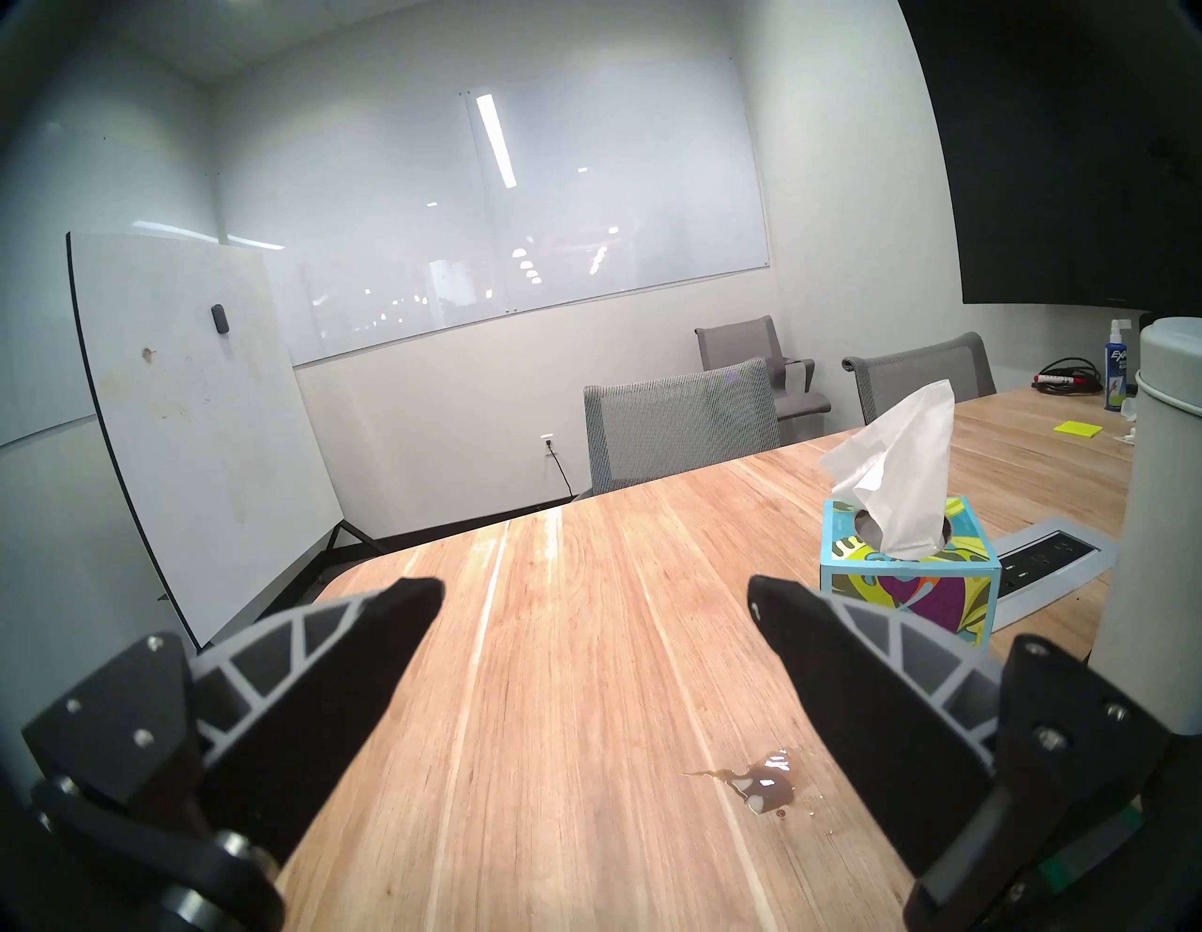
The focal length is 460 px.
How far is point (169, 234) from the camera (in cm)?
171.2
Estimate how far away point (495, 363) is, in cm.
244.1
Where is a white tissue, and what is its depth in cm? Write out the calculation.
Position in the image: (898, 469)
Endpoints: (876, 419), (944, 517)
Apparent span = √((944 - 876)² + (517 - 419)²) = 119 px
Real span ≈ 7.8 cm
Depth = focal length · real span / apparent span = 460 · 7.8 / 119 = 30.2 cm
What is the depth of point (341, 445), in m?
2.463
